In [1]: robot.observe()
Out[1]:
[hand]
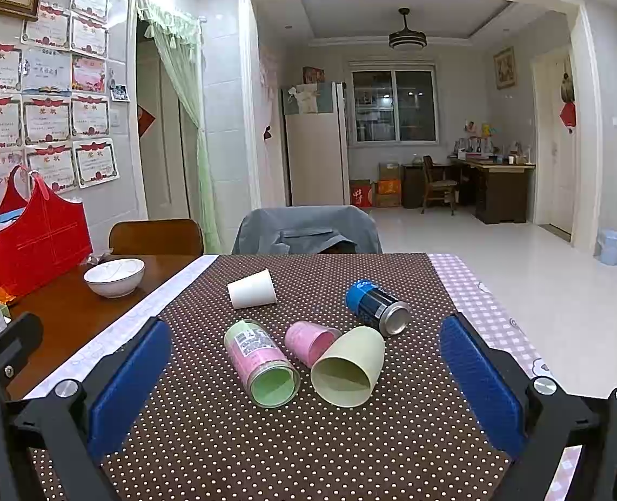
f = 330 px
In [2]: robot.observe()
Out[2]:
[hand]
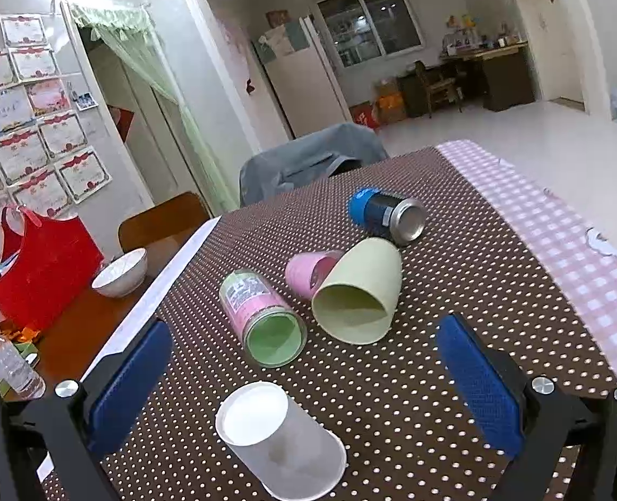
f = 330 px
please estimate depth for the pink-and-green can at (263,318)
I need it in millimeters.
The camera is separated from the pink-and-green can at (263,318) by 317 millimeters.

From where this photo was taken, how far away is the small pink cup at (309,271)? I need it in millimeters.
The depth of the small pink cup at (309,271) is 378 millimeters.

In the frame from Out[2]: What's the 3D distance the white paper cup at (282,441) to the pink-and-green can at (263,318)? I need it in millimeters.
Taking depth into account, the white paper cup at (282,441) and the pink-and-green can at (263,318) are 150 millimeters apart.

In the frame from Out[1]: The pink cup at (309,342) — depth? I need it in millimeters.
The pink cup at (309,342) lies at roughly 445 millimeters from the camera.

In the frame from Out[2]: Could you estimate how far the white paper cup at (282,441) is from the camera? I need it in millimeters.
Along the camera's viewing axis, the white paper cup at (282,441) is 179 millimeters out.

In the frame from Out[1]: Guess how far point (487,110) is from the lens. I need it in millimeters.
In camera coordinates, point (487,110) has a depth of 4413 millimeters.

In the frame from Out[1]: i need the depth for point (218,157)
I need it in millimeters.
From the lens, point (218,157) is about 2466 millimeters away.

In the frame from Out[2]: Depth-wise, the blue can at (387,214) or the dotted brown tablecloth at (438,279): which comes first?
Checking the blue can at (387,214) against the dotted brown tablecloth at (438,279), the one with less depth is the dotted brown tablecloth.

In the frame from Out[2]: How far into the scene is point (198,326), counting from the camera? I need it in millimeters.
The camera is separated from point (198,326) by 471 millimeters.

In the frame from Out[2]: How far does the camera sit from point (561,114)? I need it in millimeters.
The camera is separated from point (561,114) by 2398 millimeters.

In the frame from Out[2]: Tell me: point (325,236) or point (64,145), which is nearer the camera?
From the camera's viewpoint, the closer of point (325,236) and point (64,145) is point (325,236).

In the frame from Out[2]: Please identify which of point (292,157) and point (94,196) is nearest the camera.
Comparing point (292,157) with point (94,196), the nearer to the camera is point (292,157).

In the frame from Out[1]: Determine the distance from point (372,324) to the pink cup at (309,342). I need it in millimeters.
A string stretched from point (372,324) to the pink cup at (309,342) would measure 136 millimeters.

